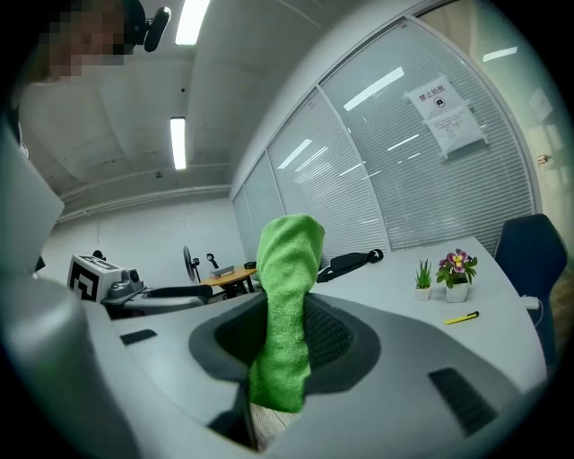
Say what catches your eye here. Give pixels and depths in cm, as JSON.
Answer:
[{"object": "cloth", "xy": [287, 315], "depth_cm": 9.0}]

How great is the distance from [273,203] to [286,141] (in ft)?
2.741

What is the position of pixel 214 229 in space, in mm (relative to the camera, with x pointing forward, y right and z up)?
(3299, -1884, -62)

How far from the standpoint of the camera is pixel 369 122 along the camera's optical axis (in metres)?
0.730

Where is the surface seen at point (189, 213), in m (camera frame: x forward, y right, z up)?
(3.054, -2.510, 0.358)

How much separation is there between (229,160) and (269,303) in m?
3.874

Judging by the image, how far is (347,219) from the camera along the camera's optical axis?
107.0cm

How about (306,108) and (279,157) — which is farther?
(279,157)

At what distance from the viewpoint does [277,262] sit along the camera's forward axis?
0.344ft

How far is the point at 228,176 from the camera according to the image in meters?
3.410

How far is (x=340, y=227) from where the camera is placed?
3.737 feet

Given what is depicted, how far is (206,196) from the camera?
11.053 ft

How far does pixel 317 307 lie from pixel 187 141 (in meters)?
3.592

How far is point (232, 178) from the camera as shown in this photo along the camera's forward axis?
3.133 m

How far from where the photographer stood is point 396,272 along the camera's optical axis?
52.7 cm

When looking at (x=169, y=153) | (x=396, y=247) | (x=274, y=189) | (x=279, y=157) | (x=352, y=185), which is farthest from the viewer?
(x=169, y=153)

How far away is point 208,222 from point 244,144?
2150 mm

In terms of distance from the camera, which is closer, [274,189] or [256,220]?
[274,189]
